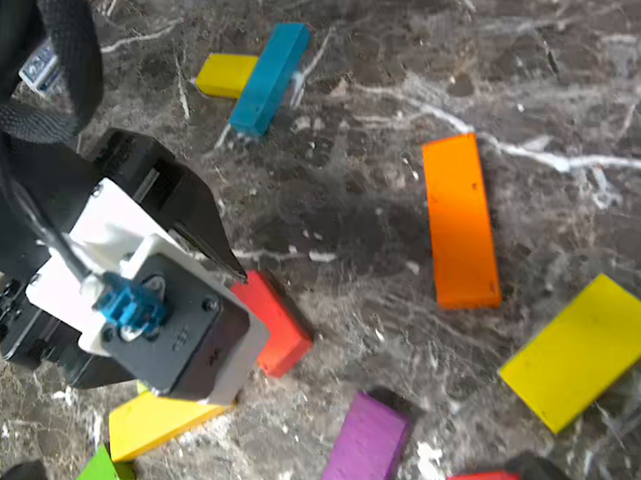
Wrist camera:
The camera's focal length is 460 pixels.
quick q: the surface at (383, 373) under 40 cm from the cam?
yes
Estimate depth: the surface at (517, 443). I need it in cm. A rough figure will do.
~22 cm
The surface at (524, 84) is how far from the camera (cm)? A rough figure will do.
~28 cm
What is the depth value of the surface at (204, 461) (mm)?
~279 mm
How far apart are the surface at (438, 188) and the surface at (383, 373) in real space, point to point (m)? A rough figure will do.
~0.10 m
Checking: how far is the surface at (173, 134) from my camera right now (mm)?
~404 mm
